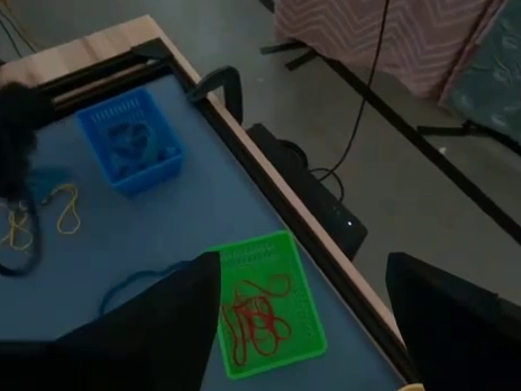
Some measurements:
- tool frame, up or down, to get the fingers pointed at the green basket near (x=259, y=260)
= down
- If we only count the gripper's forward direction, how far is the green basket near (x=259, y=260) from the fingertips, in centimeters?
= 33.6
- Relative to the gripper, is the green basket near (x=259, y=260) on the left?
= yep
